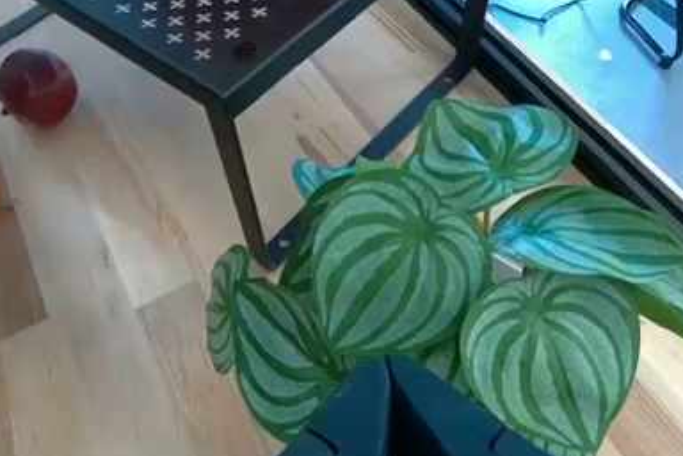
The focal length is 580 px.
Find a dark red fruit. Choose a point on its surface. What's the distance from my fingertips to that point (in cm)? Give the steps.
Where the fingertips would meet: at (395, 375), depth ≈ 10.9 cm
Dark red fruit: at (36, 86), depth ≈ 37.2 cm
Ahead = object depth − fingertip depth = 37.2 − 10.9 = 26.3 cm
Right of the fingertips ≈ -20.7 cm
Down from the fingertips ≈ -14.2 cm
Total distance = √(ahead² + right² + down²) = √(26.3² + (-20.7)² + (-14.2)²) = 36.4 cm
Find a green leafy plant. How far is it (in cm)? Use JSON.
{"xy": [388, 291], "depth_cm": 18.1}
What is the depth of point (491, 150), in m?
0.190
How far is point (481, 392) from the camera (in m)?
0.173
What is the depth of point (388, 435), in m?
0.078
